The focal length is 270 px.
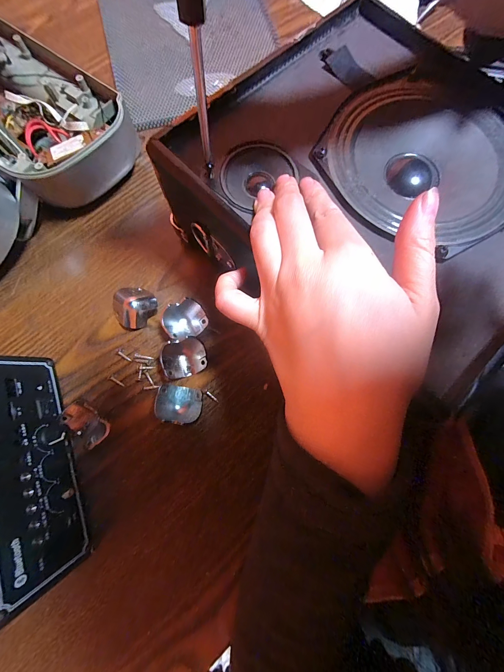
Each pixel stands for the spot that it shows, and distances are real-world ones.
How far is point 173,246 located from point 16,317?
0.494 feet

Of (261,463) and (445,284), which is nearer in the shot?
(445,284)

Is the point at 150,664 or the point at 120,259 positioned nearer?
the point at 150,664

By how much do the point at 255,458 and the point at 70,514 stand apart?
13.5 cm

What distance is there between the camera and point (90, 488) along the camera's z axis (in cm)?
20.7

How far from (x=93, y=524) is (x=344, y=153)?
31.9 centimetres

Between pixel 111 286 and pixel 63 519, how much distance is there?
18.1cm

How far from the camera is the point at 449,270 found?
0.158m

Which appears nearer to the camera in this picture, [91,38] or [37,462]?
[37,462]

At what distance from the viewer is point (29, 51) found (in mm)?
250

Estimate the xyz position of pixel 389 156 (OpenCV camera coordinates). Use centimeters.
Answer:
(9.8, -12.9, 19.2)

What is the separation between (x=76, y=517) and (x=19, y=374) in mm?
109

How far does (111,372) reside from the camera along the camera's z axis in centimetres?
22.6

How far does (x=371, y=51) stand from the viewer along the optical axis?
190 mm

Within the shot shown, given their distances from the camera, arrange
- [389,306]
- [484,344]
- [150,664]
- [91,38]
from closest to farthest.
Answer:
1. [389,306]
2. [484,344]
3. [150,664]
4. [91,38]

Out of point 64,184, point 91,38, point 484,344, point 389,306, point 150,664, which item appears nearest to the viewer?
point 389,306

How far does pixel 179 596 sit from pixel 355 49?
407mm

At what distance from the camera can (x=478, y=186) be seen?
6.92 inches

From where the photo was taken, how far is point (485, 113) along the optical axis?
183 mm

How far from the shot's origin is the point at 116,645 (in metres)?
0.178

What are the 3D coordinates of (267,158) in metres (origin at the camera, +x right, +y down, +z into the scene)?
(0.010, -0.116, 0.175)

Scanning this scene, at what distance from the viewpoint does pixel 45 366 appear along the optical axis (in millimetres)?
214

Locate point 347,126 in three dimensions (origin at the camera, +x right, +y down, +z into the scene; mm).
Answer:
(65, -142, 182)
